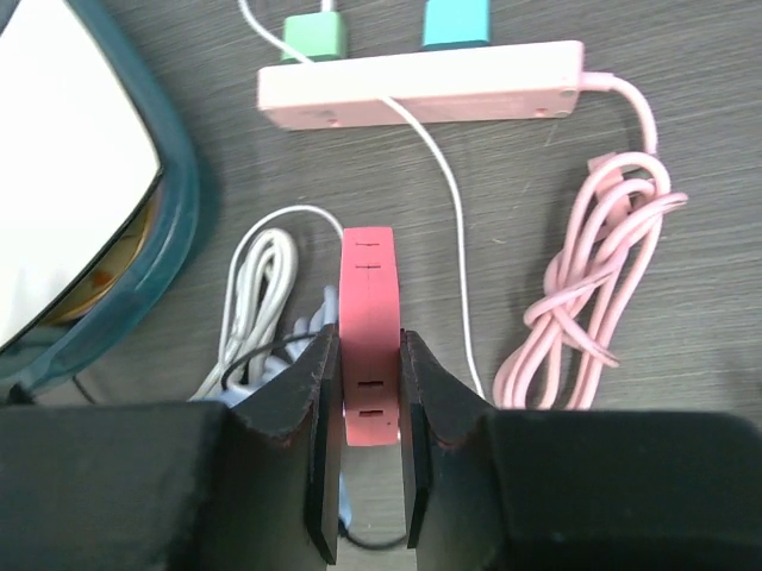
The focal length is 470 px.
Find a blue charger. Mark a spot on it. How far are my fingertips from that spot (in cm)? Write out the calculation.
Where the fingertips would meet: pixel (374, 341), depth ≈ 14.9 cm
Blue charger: pixel (456, 24), depth ≈ 29.0 cm
Ahead = object depth - fingertip depth = 29.0 - 14.9 = 14.1 cm
Right of the fingertips ≈ 4.9 cm
Down from the fingertips ≈ -18.2 cm
Total distance = √(ahead² + right² + down²) = √(14.1² + 4.9² + (-18.2)²) = 23.5 cm
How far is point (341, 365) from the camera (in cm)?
13.0
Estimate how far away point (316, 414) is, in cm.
9.2
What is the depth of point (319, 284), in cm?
33.5
